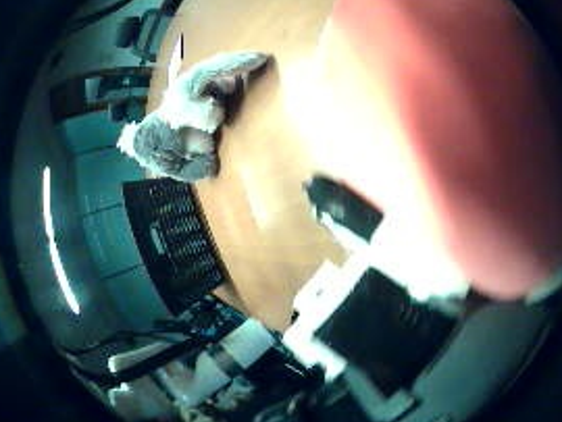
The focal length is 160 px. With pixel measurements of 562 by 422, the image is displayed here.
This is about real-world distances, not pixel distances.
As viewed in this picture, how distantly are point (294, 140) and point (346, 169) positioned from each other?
1.82 inches

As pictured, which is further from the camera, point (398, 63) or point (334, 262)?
point (334, 262)

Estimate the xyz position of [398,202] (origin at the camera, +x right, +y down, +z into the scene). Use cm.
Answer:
(6.9, -0.3, 7.6)

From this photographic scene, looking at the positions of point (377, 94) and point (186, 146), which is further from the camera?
point (186, 146)

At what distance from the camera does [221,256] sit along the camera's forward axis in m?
0.294

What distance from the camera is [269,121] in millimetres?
119

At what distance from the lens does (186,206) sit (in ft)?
0.970

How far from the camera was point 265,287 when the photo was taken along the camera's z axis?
21.6 centimetres

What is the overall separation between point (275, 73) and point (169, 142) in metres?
0.131

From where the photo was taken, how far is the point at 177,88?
0.095 meters

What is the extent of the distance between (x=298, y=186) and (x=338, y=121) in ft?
0.185

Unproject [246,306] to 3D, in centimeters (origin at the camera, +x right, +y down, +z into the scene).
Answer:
(-7.6, 20.7, 30.9)

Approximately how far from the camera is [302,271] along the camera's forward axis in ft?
0.493

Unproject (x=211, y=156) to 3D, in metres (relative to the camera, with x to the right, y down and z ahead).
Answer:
(-0.091, -0.067, 0.183)

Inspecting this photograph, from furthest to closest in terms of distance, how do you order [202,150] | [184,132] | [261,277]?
1. [261,277]
2. [202,150]
3. [184,132]

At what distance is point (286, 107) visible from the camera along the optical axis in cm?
10.4

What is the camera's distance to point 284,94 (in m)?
0.102

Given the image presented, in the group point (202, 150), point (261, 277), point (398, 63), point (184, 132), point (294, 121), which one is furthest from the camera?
point (261, 277)

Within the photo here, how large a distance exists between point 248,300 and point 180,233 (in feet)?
0.600

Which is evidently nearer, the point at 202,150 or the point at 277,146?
the point at 277,146

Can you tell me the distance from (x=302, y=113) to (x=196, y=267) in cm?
32.2

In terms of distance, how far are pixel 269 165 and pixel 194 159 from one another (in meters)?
0.110

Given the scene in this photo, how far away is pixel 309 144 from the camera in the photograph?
0.338 ft
